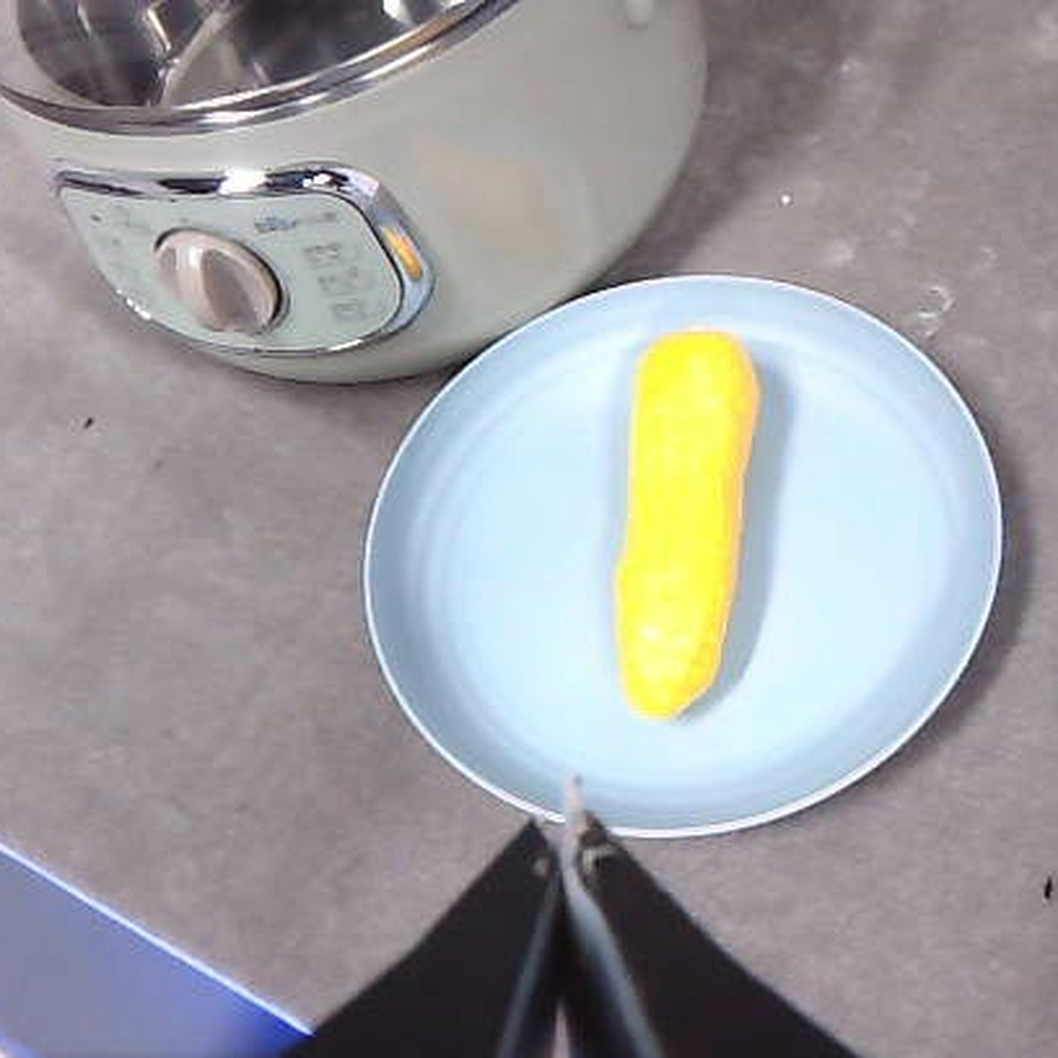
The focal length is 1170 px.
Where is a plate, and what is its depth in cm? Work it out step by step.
Pixel: (470, 545)
Edge pixels: (364, 556), (999, 556)
Size in pixels = 999 - 364 = 635 px
True size ≈ 20.2 cm
Depth = focal length · true size / size in pixels = 1170 · 20.2 / 635 = 37.2 cm
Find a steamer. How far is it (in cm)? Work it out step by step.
Pixel: (470, 185)
Edge pixels: (55, 191), (667, 191)
Size in pixels = 667 - 55 = 612 px
True size ≈ 20.6 cm
Depth = focal length · true size / size in pixels = 1170 · 20.6 / 612 = 39.4 cm
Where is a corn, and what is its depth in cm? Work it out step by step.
Pixel: (685, 517)
Edge pixels: (661, 720), (704, 330)
Size in pixels = √((704 - 661)² + (720 - 330)²) = 392 px
True size ≈ 12.9 cm
Depth = focal length · true size / size in pixels = 1170 · 12.9 / 392 = 38.5 cm
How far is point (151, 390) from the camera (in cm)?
47.5
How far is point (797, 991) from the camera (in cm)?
32.3
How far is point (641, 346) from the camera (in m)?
0.42
